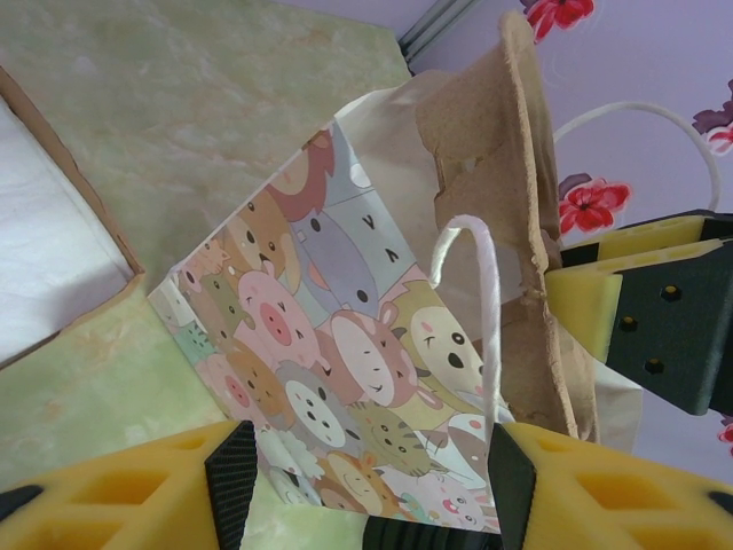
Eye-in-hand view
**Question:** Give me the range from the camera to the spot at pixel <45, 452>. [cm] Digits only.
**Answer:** 29.3

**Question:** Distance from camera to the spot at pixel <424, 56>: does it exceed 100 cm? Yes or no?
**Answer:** No.

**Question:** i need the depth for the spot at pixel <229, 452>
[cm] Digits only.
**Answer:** 8.1

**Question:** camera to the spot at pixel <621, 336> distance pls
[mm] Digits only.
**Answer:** 163

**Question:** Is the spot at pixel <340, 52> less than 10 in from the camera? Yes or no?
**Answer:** No.

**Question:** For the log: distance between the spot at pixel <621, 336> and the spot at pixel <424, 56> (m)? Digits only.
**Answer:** 0.706

